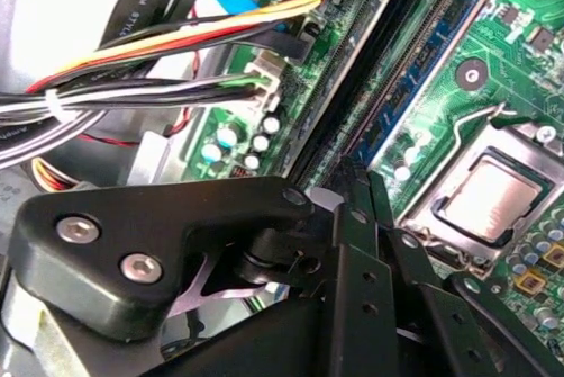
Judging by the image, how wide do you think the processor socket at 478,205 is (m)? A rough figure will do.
0.06

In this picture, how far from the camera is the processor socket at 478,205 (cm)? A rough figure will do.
19

